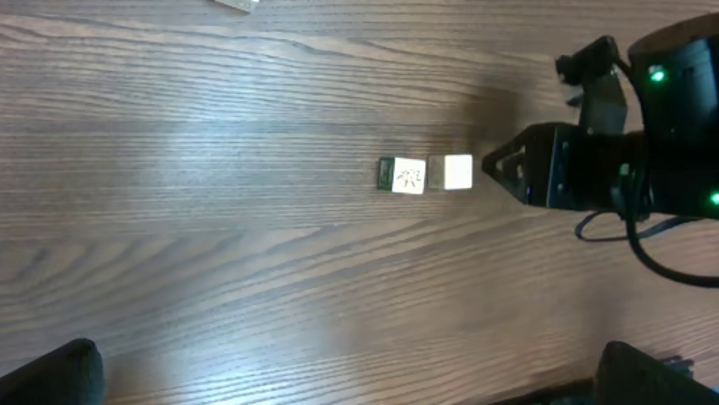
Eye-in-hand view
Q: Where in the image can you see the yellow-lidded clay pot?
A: Not in this picture
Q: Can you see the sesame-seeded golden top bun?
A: Nope
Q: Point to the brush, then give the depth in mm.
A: Brush not visible
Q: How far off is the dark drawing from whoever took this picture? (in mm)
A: 407 millimetres
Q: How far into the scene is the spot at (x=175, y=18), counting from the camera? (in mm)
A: 348 millimetres
